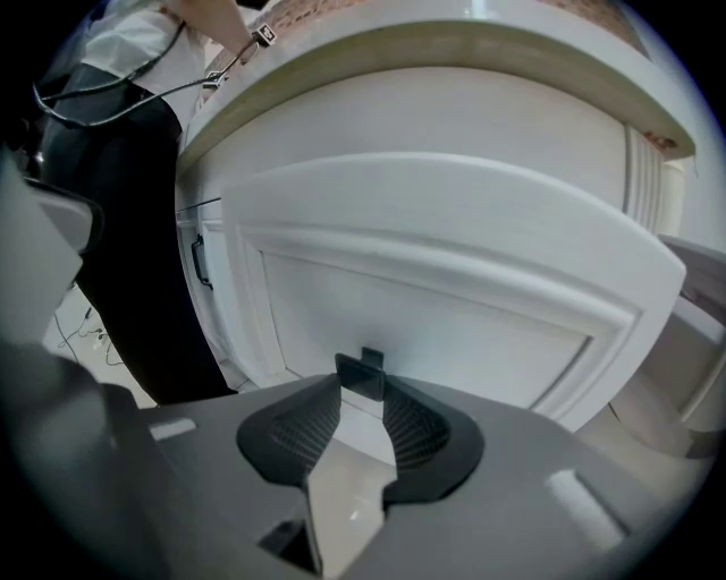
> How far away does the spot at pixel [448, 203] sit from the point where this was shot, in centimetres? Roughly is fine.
8 centimetres
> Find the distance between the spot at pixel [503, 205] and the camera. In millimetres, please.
66 millimetres
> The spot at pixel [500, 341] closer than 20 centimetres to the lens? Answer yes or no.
Yes
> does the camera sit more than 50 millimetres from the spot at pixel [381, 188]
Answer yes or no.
Yes
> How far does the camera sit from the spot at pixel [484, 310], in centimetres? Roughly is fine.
9 centimetres
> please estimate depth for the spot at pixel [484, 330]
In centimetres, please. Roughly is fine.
10 centimetres
